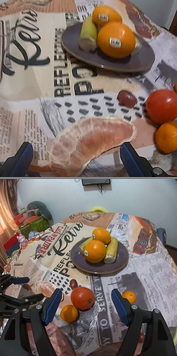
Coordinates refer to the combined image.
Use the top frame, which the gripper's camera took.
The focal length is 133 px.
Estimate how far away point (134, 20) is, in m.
0.35
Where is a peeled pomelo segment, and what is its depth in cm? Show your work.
Pixel: (91, 144)
Edges: (76, 122), (98, 156)
Size in pixels = sqrt((98 - 76)**2 + (156 - 122)**2) = 40 px
Real size ~ 4.2 cm
Depth = focal length * real size / size in pixels = 133 * 4.2 / 40 = 14.0 cm
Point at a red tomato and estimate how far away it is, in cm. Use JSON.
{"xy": [162, 106], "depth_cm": 13.4}
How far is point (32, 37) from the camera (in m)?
0.26
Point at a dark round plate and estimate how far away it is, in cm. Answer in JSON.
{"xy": [139, 59], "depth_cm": 22.8}
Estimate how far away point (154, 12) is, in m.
1.30
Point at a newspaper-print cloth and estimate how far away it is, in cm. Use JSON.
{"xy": [0, 103], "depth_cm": 15.7}
